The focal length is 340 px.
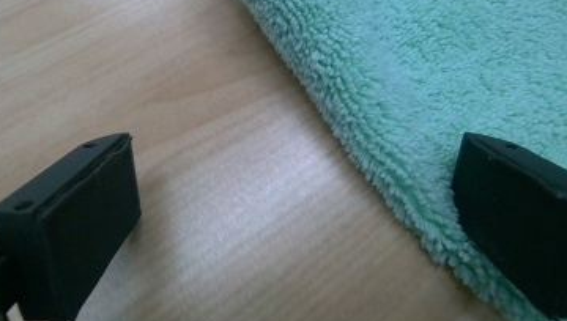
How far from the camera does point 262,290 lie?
0.091m

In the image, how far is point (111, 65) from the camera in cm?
11.6

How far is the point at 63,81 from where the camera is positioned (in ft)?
0.371

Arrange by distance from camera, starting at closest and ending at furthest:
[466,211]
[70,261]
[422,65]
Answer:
1. [70,261]
2. [466,211]
3. [422,65]

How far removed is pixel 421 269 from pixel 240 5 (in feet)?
0.358

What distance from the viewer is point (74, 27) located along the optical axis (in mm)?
122

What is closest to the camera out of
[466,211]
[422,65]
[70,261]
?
[70,261]

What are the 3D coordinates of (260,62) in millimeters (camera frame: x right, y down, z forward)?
(-8, -34, 118)

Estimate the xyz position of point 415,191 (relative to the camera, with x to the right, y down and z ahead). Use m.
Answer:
(0.034, 0.008, 0.090)

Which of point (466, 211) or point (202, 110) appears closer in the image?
point (466, 211)

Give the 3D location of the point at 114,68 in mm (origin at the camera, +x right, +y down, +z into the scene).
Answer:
(-59, -32, 116)

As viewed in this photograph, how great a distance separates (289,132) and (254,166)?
0.051 ft

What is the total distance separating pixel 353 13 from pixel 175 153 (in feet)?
0.239

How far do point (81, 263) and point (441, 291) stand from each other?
87 mm

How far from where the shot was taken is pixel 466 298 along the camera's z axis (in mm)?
92

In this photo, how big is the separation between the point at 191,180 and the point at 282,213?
0.095 feet

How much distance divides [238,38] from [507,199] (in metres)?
0.096

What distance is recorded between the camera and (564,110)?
10.6 cm

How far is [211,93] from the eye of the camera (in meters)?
0.113

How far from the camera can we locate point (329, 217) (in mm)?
99

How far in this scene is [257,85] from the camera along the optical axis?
0.377ft

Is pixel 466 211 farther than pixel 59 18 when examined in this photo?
No

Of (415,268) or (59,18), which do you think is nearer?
(415,268)
